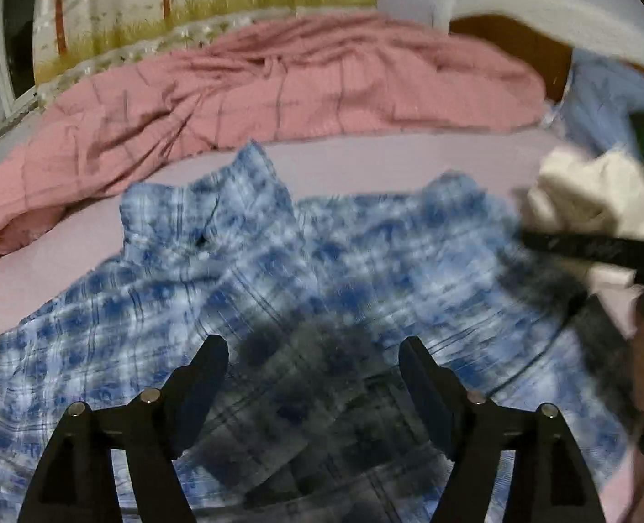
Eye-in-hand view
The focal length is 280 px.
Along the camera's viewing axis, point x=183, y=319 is 8.1 in out.
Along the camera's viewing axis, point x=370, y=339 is 7.4 in out.
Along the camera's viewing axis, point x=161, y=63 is 17.7 in out.
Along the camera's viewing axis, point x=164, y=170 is 16.8 in out.
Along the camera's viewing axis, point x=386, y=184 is 13.5 in out.
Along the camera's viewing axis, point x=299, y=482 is 4.7 in out.
